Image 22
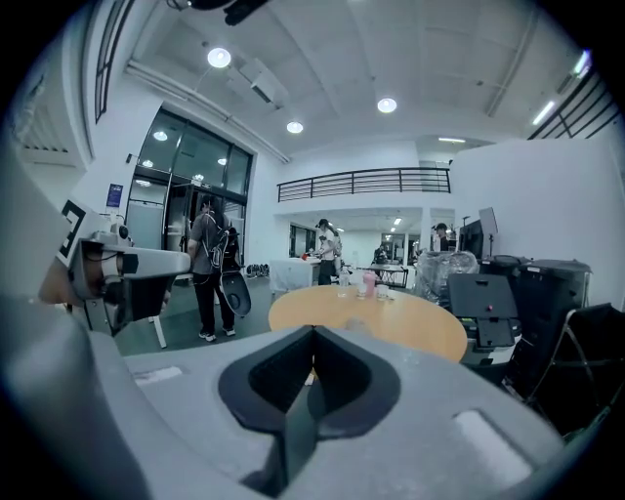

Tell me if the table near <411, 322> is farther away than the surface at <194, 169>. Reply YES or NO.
NO

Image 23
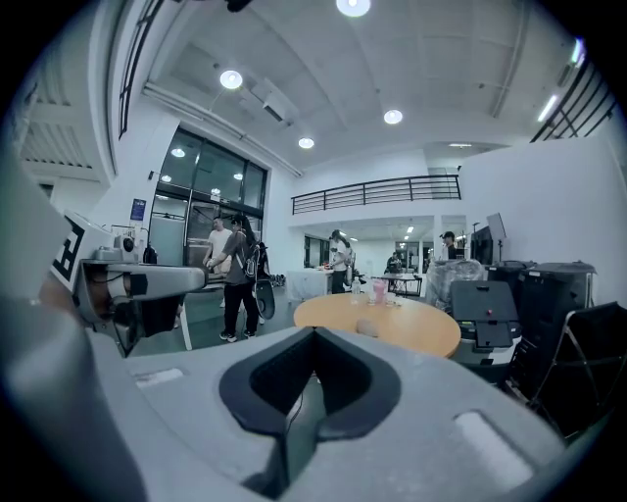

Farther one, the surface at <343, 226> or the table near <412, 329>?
surface at <343, 226>

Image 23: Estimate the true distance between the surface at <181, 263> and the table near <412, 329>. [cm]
448

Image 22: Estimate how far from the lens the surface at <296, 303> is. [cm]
80

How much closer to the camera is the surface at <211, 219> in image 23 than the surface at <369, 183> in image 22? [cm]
81

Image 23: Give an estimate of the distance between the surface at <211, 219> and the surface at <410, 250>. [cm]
940

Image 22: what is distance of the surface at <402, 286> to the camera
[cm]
411

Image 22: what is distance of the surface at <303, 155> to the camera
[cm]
550

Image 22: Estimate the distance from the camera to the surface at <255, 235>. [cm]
498

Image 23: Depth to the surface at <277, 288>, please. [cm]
489

